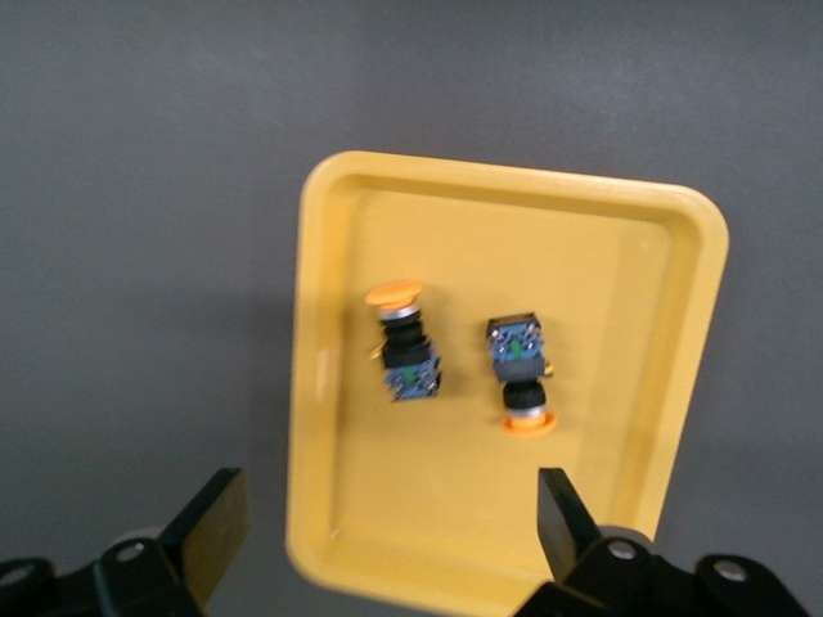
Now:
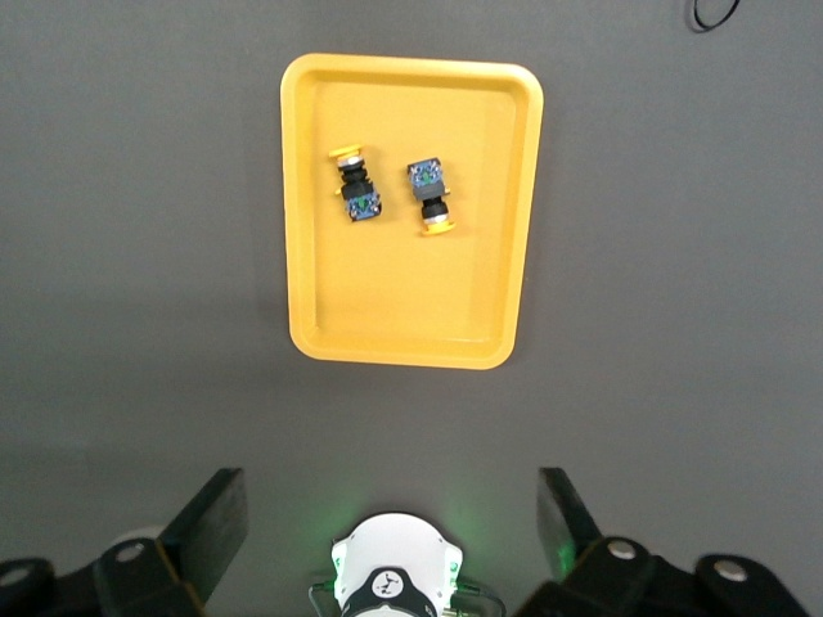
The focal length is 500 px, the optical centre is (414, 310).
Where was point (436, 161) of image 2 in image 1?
[534, 321]
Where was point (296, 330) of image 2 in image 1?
[296, 542]
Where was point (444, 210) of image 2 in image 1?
[540, 399]
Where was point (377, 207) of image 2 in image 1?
[434, 381]
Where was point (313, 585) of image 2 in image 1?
out of view
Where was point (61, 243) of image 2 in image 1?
out of view
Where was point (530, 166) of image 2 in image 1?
[694, 346]
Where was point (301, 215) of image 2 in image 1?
[319, 379]
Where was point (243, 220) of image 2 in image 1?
[238, 371]
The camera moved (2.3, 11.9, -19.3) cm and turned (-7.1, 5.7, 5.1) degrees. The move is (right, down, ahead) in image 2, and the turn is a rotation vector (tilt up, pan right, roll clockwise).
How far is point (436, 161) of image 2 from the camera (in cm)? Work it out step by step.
Match in image 1: (534, 321)
Lens distortion: small
With the camera's turn undone = (534, 321) rotated by (7.1, -5.7, -5.1) degrees = (481, 251)
Disparity in y = 251 - 161 = 90 px
Pixels from centre = 251 - 310 = -59 px
Depth = (focal length * move down - pixels from centre * move ahead) / disparity = (500 * 11.9 - (-59) * (-19.3)) / 90 = (5950 - 1138.7) / 90 = 4811.3 / 90 = 53.5 cm
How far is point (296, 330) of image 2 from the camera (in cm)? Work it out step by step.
Match in image 1: (296, 542)
Lens distortion: small
With the camera's turn undone = (296, 542) rotated by (7.1, -5.7, -5.1) degrees = (268, 487)
Disparity in y = 487 - 330 = 157 px
Pixels from centre = 487 - 310 = 177 px
Depth = (focal length * move down - pixels from centre * move ahead) / disparity = (500 * 11.9 - 177 * (-19.3)) / 157 = (5950 - (-3416.1)) / 157 = 9366.1 / 157 = 59.7 cm
